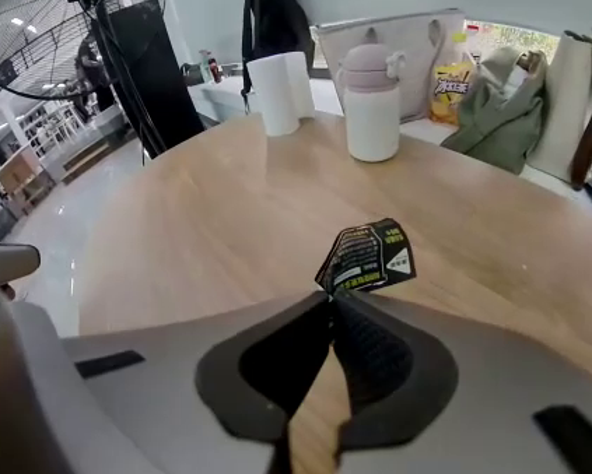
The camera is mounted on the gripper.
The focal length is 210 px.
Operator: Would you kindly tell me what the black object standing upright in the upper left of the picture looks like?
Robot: It looks like a tall, dark panel or box with cables hanging beside it.
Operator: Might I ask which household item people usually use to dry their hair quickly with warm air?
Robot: A hair dryer
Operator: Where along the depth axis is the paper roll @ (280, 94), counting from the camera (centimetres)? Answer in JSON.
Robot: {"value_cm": 29.3}
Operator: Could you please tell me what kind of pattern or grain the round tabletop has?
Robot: Light wood grain
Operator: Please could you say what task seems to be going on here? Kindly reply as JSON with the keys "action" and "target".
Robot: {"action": "grasping or releasing", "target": "small black packet or wrapper with printed text"}
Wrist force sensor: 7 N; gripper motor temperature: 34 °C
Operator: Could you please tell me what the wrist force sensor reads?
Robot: 7 N
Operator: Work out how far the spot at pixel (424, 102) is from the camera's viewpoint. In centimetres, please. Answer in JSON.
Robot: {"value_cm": 35.7}
